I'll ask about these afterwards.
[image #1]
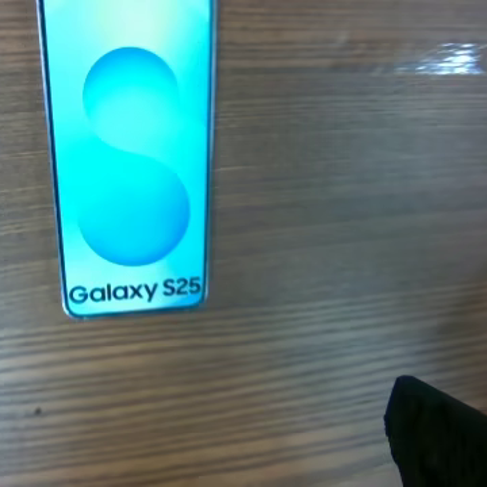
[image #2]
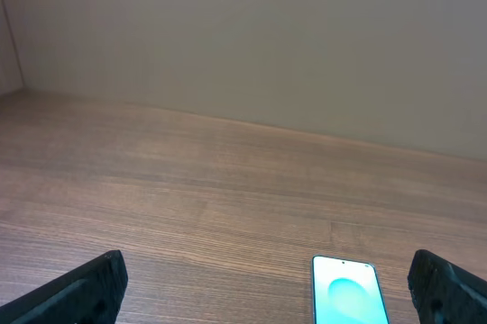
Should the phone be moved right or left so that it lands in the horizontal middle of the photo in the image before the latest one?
right
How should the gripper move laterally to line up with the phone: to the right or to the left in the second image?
right
